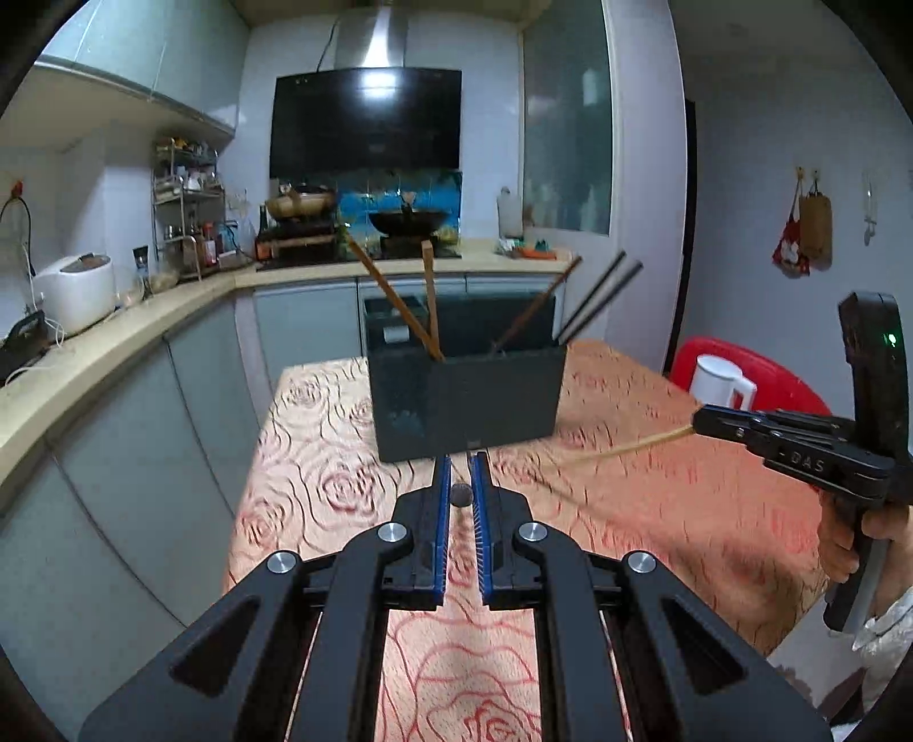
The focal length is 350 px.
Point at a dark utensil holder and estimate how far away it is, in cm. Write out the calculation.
Location: (473, 400)
Edge pixels: (370, 386), (565, 358)
Apparent size = sqrt((565 - 370)**2 + (386 - 358)**2) = 197 px
Physical size ~ 20.3 cm
Depth = focal length * physical size / apparent size = 350 * 20.3 / 197 = 36.1 cm
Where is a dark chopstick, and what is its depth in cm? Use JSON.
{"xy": [635, 269], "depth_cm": 31.9}
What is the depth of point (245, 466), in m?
1.017
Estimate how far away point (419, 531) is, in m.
0.075
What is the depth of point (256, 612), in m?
0.047
